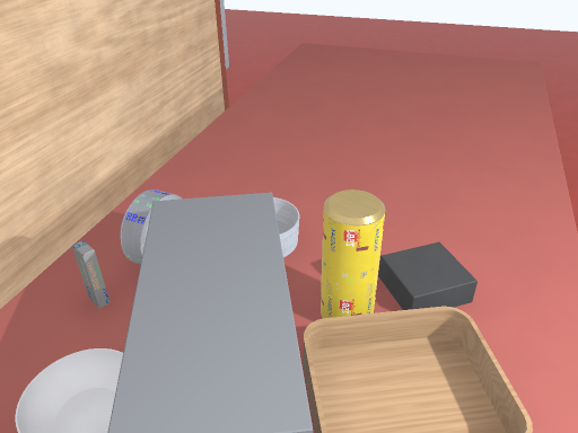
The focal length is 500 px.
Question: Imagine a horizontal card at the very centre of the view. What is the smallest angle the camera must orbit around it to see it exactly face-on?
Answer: 55 deg

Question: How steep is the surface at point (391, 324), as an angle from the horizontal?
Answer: 90 deg

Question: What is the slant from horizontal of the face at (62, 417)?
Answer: 1 deg

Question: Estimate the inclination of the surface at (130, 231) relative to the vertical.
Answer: 29 deg

